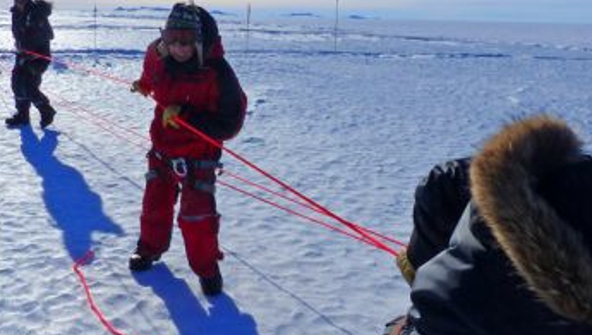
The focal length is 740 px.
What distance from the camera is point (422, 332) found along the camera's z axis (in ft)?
5.90

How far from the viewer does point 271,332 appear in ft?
13.6

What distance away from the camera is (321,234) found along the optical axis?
598cm

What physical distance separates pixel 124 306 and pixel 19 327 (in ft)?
2.00

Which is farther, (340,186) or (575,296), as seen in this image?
(340,186)

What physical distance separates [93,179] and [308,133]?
400cm

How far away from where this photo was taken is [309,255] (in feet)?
18.0

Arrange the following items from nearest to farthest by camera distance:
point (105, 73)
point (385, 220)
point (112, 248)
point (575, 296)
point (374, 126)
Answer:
1. point (575, 296)
2. point (112, 248)
3. point (385, 220)
4. point (374, 126)
5. point (105, 73)

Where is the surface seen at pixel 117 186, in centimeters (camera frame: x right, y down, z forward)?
(-175, 19, 719)

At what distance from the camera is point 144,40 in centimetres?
3168

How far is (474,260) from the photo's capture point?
5.24ft

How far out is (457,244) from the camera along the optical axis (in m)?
1.68

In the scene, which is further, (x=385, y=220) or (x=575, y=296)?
(x=385, y=220)

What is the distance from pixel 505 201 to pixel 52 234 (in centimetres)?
471

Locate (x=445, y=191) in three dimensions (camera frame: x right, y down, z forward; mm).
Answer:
(391, 64, 1952)

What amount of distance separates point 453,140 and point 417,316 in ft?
29.6

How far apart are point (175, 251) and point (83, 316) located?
3.90 ft

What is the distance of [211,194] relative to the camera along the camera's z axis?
4.40m

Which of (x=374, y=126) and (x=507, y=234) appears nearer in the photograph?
(x=507, y=234)

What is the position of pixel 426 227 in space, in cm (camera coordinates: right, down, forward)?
(35, 16, 201)

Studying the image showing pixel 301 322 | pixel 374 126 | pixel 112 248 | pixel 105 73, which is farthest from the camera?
pixel 105 73

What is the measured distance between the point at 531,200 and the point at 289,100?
41.7ft

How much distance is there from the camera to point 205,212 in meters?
4.37
